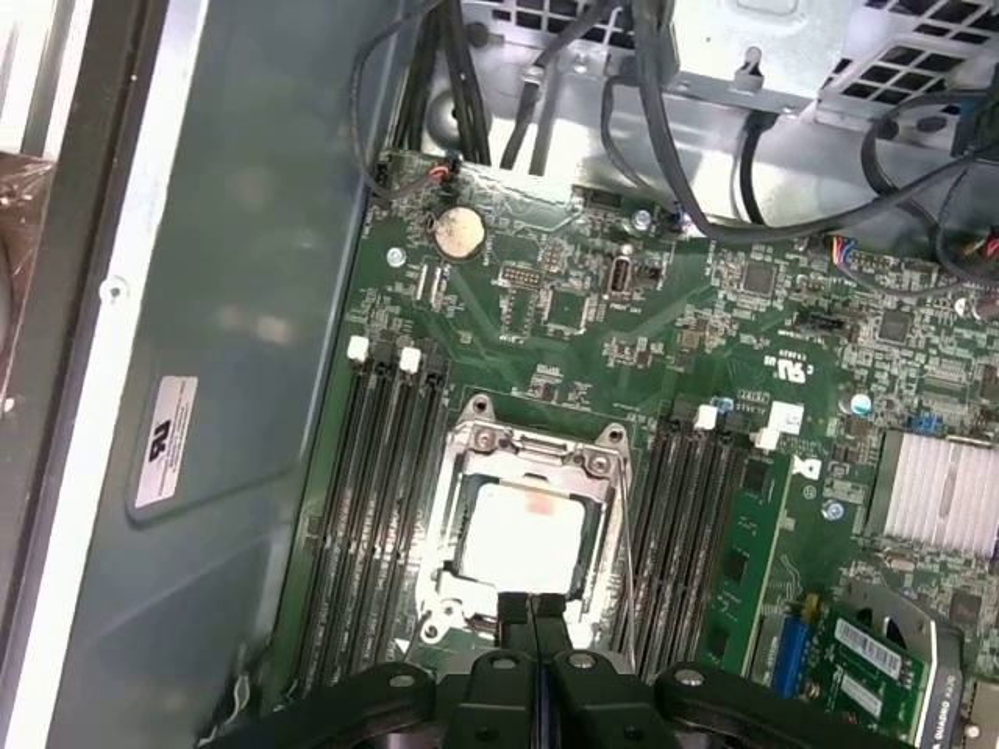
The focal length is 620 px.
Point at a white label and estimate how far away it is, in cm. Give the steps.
Pixel: (175, 401)
Endpoints: (153, 503), (179, 377)
Size in the image = sqrt((179 - 153)**2 + (503 - 377)**2) = 129 px
Real size ~ 3.0 cm
Depth = focal length * real size / size in the image = 620 * 3.0 / 129 = 14.4 cm
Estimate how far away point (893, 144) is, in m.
0.265
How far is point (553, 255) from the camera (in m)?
0.251
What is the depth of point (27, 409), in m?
0.102
